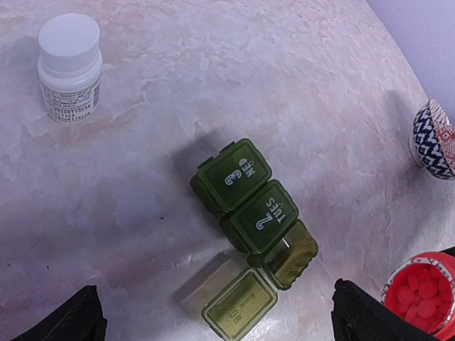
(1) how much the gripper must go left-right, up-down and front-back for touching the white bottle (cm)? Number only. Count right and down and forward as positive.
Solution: -6.2, -8.3, 4.7
